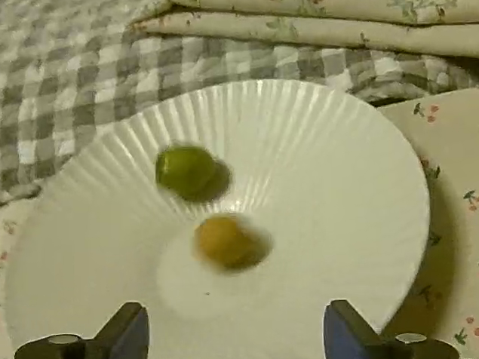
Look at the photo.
Scanning the photo from its left edge to its right, does the centre come before or after the plate at (326, 176)?
Options: before | after
before
Counting pixel rows from the top of the image, which of the small brownish round fruit at (225, 241) or the green lime has the higher row index?
Options: the small brownish round fruit | the green lime
the small brownish round fruit
